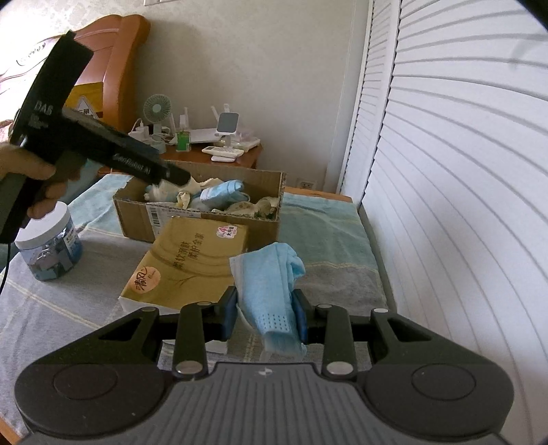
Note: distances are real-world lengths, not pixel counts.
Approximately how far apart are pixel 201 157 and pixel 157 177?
63.4cm

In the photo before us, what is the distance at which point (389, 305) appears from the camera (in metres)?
0.29

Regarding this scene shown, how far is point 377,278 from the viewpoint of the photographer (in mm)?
311

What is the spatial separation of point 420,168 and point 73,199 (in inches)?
33.58

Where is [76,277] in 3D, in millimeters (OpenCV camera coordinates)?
(-249, 57, 264)

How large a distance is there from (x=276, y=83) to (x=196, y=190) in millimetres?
707

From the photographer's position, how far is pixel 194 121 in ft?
3.13

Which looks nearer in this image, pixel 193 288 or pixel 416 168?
pixel 193 288

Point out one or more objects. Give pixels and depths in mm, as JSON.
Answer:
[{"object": "tan tissue pack", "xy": [192, 264], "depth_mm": 223}, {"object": "cardboard box", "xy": [137, 219], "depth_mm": 311}, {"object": "white-lidded jar", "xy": [51, 246], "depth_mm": 239}]

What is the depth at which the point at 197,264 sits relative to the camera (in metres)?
0.22

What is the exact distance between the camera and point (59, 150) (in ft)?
0.44

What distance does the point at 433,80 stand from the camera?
0.22 metres

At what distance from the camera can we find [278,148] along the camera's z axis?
98.4cm

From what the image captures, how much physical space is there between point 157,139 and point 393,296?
0.83m

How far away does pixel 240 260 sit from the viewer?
0.14 m

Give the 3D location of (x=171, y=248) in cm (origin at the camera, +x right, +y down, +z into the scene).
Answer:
(-9.2, 1.4, 23.8)

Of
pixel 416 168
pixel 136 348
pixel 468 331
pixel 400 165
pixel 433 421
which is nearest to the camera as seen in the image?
pixel 433 421

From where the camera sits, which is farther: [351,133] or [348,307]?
[351,133]
